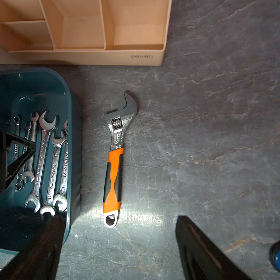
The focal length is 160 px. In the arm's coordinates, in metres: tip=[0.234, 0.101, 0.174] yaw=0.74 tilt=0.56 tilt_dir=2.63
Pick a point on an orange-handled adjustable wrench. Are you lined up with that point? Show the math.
Orange-handled adjustable wrench: pixel (114, 164)
Spot straight below the gripper: (138, 177)
Gap right in the picture ≈ -0.036 m
Gap up in the picture ≈ 0.021 m
Picture right, in the arm's axes = (cos(yaw), sin(yaw)) = (cos(0.74), sin(0.74)) = (0.738, 0.674)
Picture up, in the arm's axes = (-sin(yaw), cos(yaw)) = (-0.674, 0.738)
Move = gap right × picture right + gap up × picture up = -0.036 × (0.738, 0.674) + 0.021 × (-0.674, 0.738) = (-0.041, -0.009) m
New position = tip + move = (0.234, 0.101) + (-0.041, -0.009) = (0.193, 0.092) m
Length of the move = √((-0.041)² + (-0.009)²) = 0.042 m
Lined up (within 0.02 m)? 0.042 ≥ 0.02, so no
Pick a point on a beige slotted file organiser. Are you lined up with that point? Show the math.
Beige slotted file organiser: pixel (66, 31)
Spot straight below the gripper: (138, 177)
Gap right in the picture ≈ -0.110 m
Gap up in the picture ≈ 0.219 m
Picture right, in the arm's axes = (cos(yaw), sin(yaw)) = (cos(0.74), sin(0.74)) = (0.738, 0.674)
Picture up, in the arm's axes = (-sin(yaw), cos(yaw)) = (-0.674, 0.738)
Move = gap right × picture right + gap up × picture up = -0.110 × (0.738, 0.674) + 0.219 × (-0.674, 0.738) = (-0.229, 0.087) m
New position = tip + move = (0.234, 0.101) + (-0.229, 0.087) = (0.005, 0.188) m
Length of the move = √((-0.229)² + 0.087²) = 0.245 m
Lined up (within 0.02 m)? 0.245 ≥ 0.02, so no
